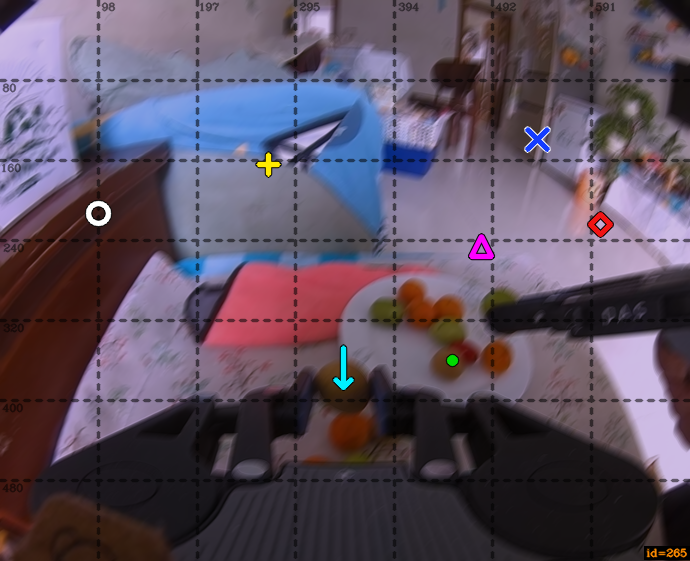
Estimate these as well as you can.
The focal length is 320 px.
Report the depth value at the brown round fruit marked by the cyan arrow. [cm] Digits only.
13.7

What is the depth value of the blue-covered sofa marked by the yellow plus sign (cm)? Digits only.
39.1

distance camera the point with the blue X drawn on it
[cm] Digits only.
237.3

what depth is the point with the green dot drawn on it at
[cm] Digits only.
27.7

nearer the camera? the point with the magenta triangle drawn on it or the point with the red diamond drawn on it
point with the magenta triangle drawn on it

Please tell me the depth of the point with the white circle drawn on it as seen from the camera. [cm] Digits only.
23.7

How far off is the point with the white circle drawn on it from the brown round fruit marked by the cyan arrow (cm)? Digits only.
28.7

